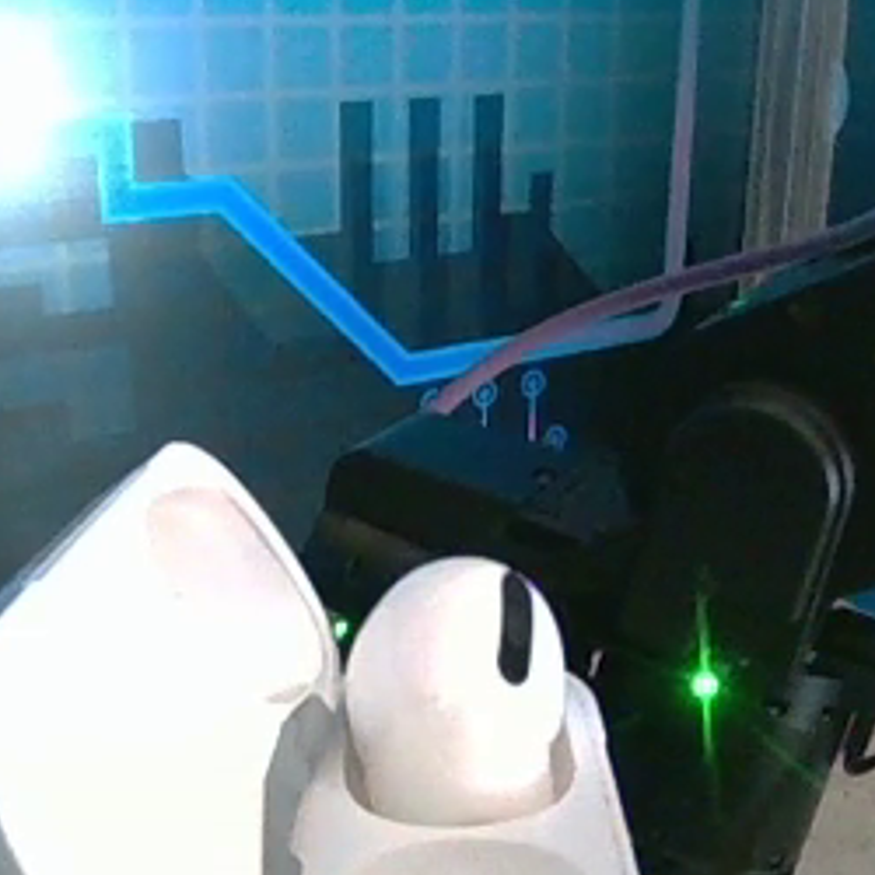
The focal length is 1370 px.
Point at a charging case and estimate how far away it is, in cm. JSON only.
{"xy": [124, 873], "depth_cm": 5.6}
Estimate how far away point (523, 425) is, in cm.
82.8
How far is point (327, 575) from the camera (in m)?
0.315
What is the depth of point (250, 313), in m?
0.695
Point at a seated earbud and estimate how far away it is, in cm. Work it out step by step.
Pixel: (456, 656)
Endpoints: (344, 691), (565, 691)
Apparent span = 565 - 344 = 221 px
Actual span ≈ 1.4 cm
Distance from the camera = focal length × actual span / apparent span = 1370 × 1.4 / 221 = 8.7 cm
